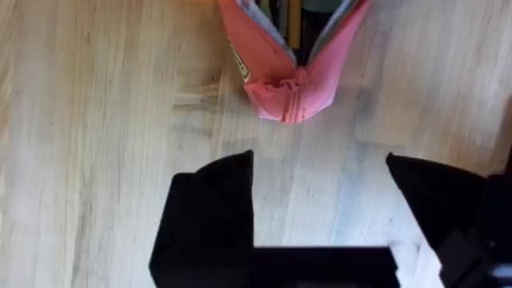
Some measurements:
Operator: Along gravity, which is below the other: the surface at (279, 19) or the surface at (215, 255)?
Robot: surface at (279, 19)
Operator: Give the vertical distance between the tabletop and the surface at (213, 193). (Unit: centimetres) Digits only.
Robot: 18.5
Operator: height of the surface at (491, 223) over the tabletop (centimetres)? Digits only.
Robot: 18.3
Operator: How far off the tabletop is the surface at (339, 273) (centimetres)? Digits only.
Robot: 21.9
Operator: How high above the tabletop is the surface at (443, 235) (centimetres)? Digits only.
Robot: 17.0
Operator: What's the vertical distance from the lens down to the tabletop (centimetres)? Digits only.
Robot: 30.0
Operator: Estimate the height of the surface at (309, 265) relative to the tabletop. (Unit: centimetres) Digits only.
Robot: 22.1
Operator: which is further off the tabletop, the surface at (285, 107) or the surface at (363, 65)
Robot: surface at (285, 107)
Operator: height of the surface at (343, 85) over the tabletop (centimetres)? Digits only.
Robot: 0.0
